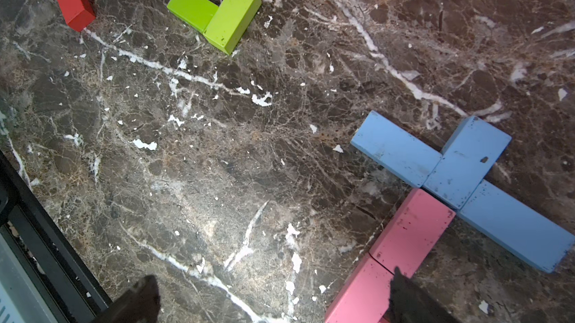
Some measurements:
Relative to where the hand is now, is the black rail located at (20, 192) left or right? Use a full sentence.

To line up with the black rail located at (20, 192), the gripper must shift left.

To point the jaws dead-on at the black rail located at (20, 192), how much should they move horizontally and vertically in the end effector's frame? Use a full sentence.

In gripper coordinates, pointing the fingers straight at the black rail located at (20, 192) calls for a shift of 31.6cm to the left and 7.8cm down.

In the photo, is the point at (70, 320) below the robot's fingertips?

Yes.

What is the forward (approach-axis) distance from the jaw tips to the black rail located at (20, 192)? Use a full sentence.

In the gripper's forward direction, the gap from the tips to the black rail located at (20, 192) measures 17.0cm.

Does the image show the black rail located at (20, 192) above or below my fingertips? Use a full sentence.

The black rail located at (20, 192) appears above the fingertips in the image.

